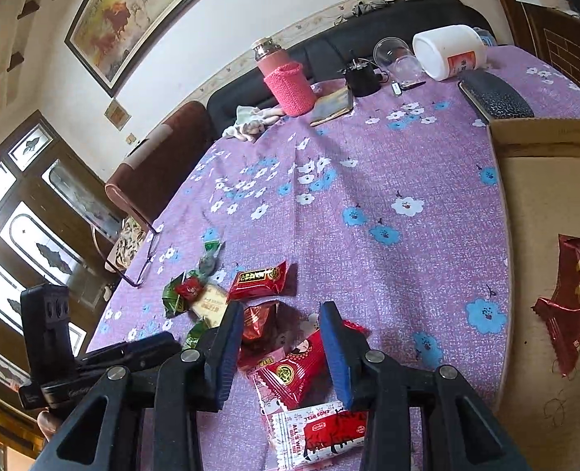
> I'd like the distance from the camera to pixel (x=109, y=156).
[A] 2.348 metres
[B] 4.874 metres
A
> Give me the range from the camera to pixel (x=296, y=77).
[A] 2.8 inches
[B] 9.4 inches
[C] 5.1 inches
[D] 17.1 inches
D
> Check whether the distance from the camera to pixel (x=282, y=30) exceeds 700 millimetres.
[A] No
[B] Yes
B
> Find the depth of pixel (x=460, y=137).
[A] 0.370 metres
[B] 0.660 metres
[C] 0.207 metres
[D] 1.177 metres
C
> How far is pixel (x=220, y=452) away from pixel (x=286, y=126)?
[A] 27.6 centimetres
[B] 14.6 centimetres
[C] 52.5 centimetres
C
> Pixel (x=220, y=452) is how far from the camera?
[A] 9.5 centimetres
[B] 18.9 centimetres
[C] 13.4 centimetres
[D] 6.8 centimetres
C
